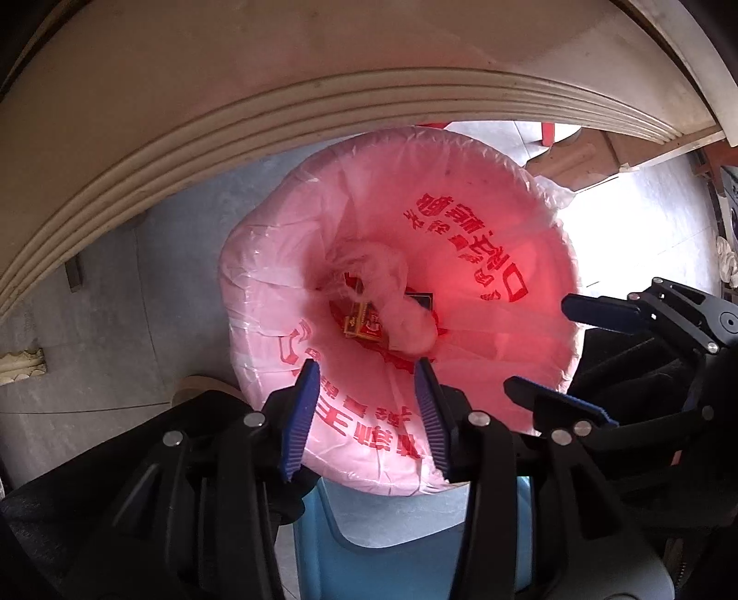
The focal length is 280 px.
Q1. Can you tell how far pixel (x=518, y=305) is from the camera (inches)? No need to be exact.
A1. Roughly 10 inches

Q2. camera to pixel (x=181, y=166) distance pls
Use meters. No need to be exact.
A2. Roughly 0.06 meters

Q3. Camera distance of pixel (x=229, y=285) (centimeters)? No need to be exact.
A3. Roughly 15 centimeters

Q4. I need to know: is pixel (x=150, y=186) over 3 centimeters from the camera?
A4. Yep

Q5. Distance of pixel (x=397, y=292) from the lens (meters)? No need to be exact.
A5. Roughly 0.35 meters

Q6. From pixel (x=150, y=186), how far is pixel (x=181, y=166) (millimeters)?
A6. Roughly 13 millimeters

